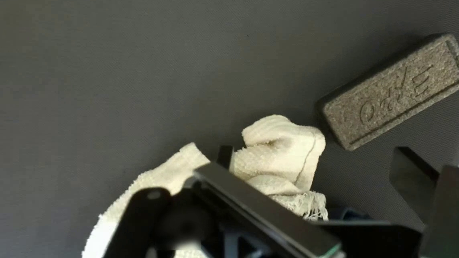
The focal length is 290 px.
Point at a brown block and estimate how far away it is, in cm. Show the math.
Pixel: (395, 93)
Edges: (383, 68), (410, 117)
Apparent size = √((410 − 383)² + (117 − 68)²) = 56 px
Actual size ≈ 5.0 cm
Distance = focal length × actual size / apparent size = 290 × 5.0 / 56 = 25.9 cm
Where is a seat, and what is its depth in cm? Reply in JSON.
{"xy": [160, 65], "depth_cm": 25.1}
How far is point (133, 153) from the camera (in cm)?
26.2
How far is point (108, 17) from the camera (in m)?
0.24
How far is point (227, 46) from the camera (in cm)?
25.3
